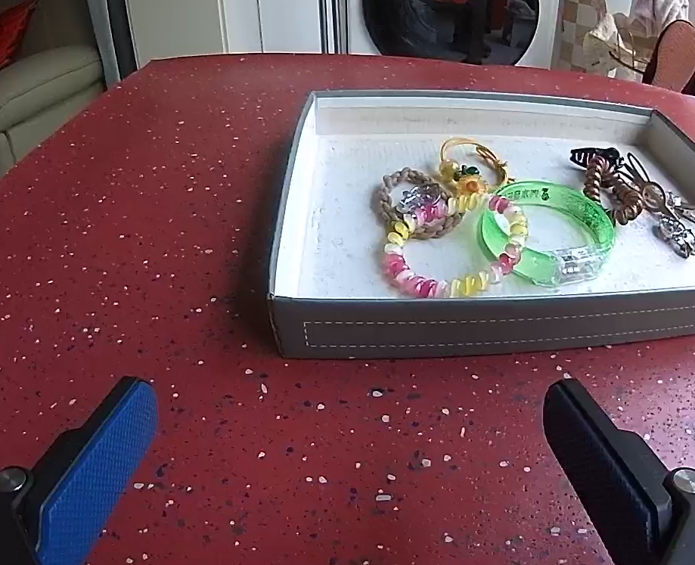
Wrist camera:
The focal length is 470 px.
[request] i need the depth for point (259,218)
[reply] 27.1 centimeters
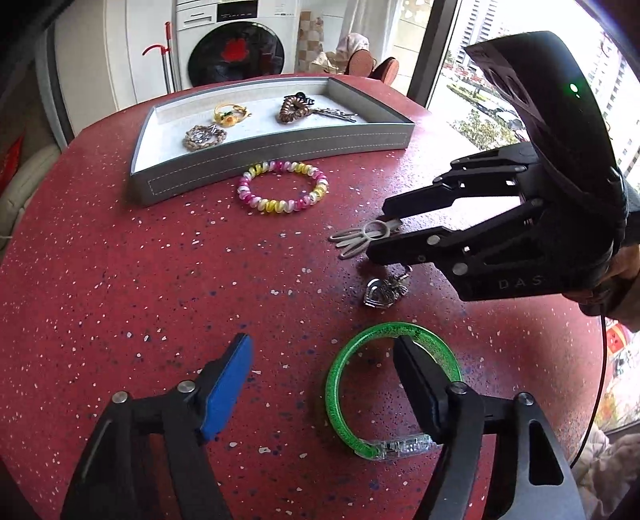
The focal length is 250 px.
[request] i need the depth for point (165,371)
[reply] 10.9 centimeters
